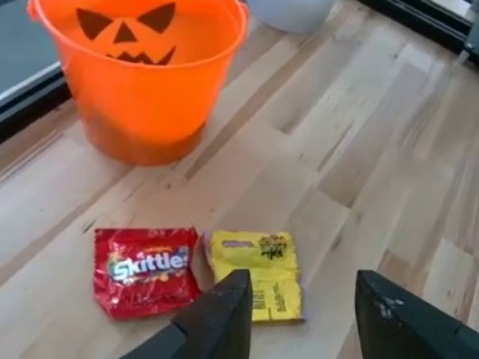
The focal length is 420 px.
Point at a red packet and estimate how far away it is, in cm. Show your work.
Position in the image: (147, 269)
Endpoints: (93, 274), (192, 273)
Size in pixels = sqrt((192 - 93)^2 + (274 - 273)^2) = 99 px
Physical size: about 7.0 cm
Depth = focal length * physical size / size in pixels = 420 * 7.0 / 99 = 29.7 cm
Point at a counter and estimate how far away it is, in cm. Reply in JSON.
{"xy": [475, 243], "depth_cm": 40.7}
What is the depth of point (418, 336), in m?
0.071
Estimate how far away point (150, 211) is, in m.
0.341
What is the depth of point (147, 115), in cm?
30.6
